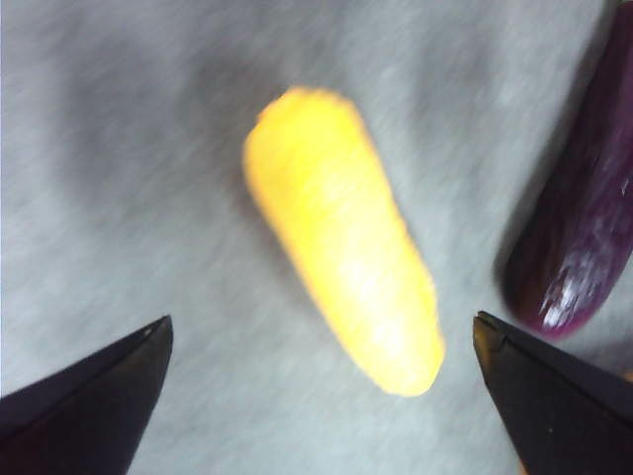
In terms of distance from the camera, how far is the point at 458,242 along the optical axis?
0.22 metres

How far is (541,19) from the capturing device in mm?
206

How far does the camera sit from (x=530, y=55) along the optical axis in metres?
0.21

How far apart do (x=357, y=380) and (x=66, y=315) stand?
137 millimetres

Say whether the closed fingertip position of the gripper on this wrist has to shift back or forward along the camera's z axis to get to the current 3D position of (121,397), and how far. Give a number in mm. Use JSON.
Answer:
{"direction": "back", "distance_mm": 30}

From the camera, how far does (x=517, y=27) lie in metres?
0.20

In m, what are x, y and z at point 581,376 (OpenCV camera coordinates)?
(0.052, 0.028, 0.092)

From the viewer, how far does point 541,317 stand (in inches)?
7.84

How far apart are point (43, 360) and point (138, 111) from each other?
4.66 inches

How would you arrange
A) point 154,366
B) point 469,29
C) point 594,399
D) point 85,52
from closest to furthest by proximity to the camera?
point 594,399, point 154,366, point 85,52, point 469,29

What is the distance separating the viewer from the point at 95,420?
0.09 m

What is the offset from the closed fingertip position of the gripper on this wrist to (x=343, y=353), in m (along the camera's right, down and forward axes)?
(0.010, 0.030, 0.088)

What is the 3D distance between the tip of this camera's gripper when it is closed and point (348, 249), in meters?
0.04

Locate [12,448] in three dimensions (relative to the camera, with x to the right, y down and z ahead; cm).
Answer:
(-5.0, 3.4, 7.2)

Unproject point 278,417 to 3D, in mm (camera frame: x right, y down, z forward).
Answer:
(-22, 88, 222)

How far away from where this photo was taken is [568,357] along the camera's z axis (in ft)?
0.33

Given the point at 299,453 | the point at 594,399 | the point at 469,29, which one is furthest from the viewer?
the point at 299,453

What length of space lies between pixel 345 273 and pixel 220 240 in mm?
64

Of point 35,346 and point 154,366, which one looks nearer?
point 154,366

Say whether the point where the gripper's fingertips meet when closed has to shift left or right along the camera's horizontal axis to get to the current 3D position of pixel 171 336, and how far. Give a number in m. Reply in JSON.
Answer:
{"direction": "left", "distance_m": 0.044}

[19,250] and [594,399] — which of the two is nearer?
[594,399]

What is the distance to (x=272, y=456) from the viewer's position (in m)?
0.23

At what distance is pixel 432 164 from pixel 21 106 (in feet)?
0.58

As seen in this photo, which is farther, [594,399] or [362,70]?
[362,70]

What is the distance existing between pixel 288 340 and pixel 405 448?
8.7cm

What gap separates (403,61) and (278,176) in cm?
8.3

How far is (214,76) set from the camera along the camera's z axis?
0.19 m
